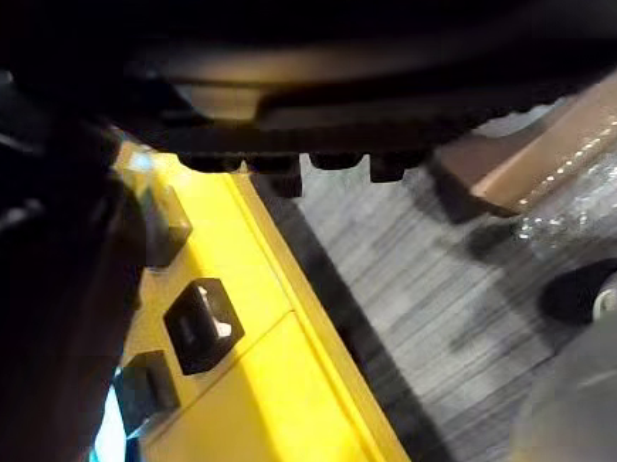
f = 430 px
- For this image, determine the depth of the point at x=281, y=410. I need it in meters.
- 0.594 meters or so.
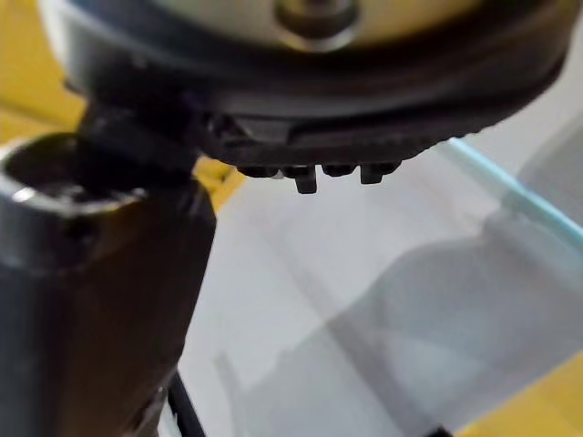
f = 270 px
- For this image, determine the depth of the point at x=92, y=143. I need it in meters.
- 0.048 meters or so.
